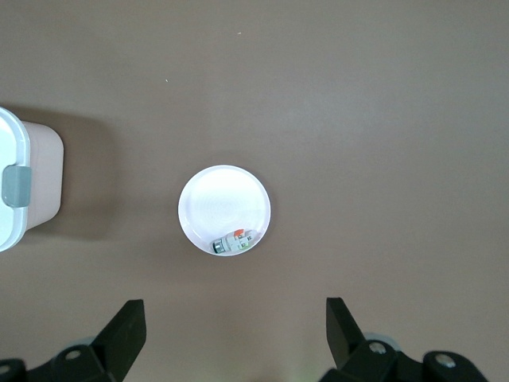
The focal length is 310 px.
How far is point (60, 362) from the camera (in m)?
0.10
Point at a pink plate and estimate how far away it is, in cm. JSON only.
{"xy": [224, 200], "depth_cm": 62.2}
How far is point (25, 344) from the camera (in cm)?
68.0
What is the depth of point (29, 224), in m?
0.52
